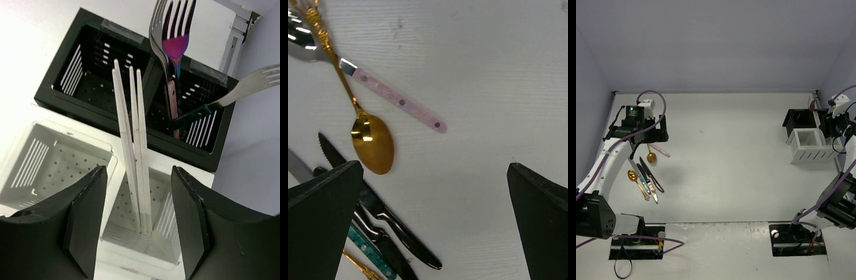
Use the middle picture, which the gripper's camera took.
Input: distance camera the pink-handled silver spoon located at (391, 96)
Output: 0.285 m
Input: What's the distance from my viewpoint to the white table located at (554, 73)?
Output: 0.300 m
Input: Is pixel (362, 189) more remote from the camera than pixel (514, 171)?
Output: Yes
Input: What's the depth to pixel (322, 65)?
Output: 0.280 m
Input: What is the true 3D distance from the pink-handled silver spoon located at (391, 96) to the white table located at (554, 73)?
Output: 0.192 m
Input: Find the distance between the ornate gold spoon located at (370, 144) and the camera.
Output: 0.275 m
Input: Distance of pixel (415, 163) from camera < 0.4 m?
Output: Yes
